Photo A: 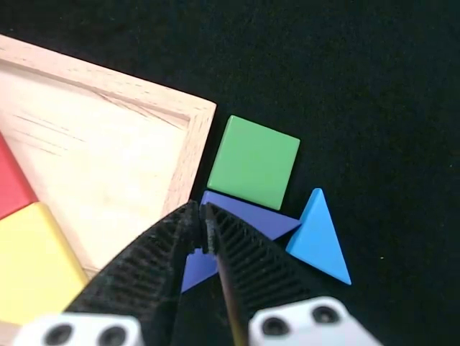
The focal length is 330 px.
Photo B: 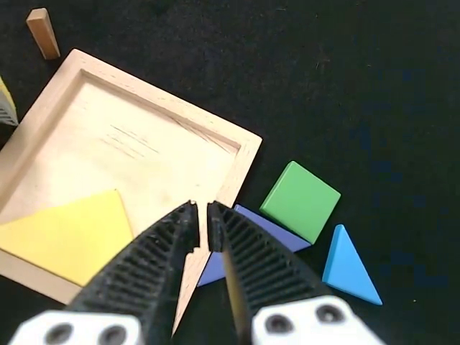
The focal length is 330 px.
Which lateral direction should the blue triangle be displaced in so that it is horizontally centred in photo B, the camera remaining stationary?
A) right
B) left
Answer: B
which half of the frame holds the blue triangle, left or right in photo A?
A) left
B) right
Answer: B
